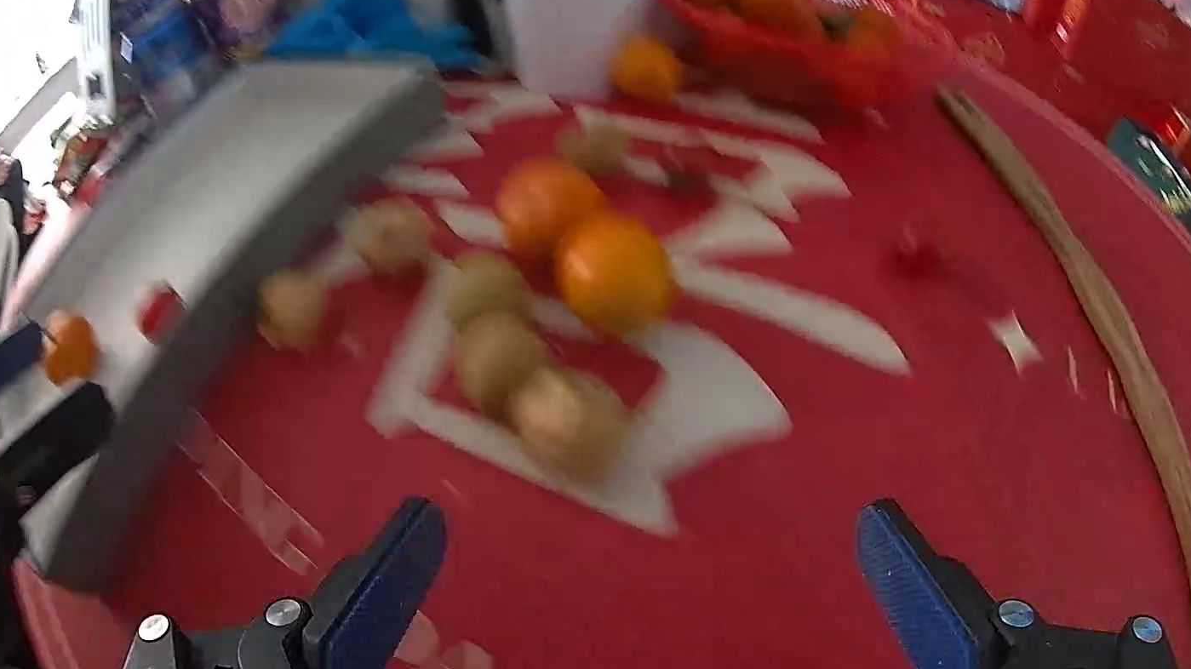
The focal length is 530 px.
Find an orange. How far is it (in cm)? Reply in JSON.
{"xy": [613, 277], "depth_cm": 14.7}
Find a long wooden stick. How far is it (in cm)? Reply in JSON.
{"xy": [1101, 304], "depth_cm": 17.4}
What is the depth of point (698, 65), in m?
0.272
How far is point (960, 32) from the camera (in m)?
0.928
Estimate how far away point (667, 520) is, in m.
0.136
